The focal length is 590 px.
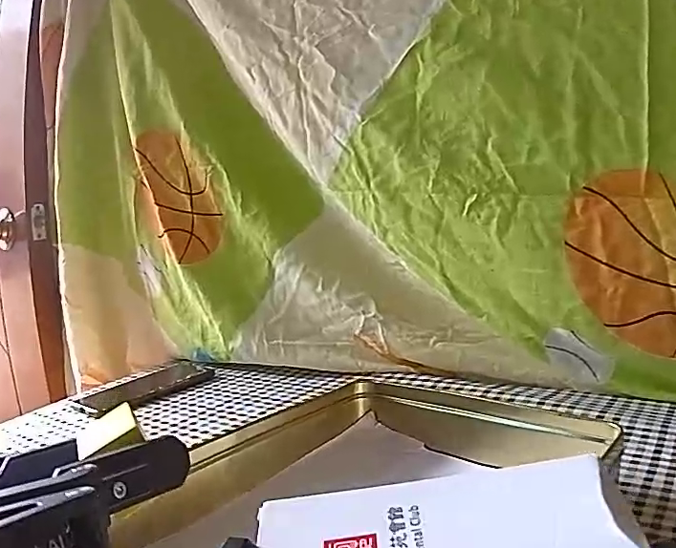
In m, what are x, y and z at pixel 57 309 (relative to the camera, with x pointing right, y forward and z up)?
(-0.421, 0.808, -0.035)

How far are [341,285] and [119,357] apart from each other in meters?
0.376

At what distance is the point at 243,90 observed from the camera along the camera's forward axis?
2.054 feet

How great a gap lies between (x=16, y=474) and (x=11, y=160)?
76.7cm

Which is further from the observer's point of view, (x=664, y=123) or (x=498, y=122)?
(x=498, y=122)

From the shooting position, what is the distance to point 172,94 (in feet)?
2.167

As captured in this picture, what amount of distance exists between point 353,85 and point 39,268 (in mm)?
539

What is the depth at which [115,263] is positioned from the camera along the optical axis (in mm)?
763

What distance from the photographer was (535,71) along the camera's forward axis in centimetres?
46.1

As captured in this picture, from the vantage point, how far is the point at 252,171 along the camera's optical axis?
0.630 metres

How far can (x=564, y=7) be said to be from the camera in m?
0.442

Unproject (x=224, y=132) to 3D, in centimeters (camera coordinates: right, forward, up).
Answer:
(-13.0, 64.0, 16.1)

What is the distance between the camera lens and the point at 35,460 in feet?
0.615

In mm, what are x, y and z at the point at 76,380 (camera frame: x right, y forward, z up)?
(-375, 768, -132)

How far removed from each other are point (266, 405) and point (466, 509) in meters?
0.448

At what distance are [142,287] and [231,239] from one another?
174 millimetres

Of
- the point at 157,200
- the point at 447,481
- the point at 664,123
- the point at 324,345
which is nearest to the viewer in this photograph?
the point at 447,481

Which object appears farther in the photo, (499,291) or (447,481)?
(499,291)

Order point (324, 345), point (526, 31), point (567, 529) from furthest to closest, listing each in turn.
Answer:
point (324, 345), point (526, 31), point (567, 529)

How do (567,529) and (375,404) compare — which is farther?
(375,404)

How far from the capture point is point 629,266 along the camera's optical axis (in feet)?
1.437

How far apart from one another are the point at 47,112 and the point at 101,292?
288 millimetres

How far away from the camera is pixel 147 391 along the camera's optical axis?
594 millimetres
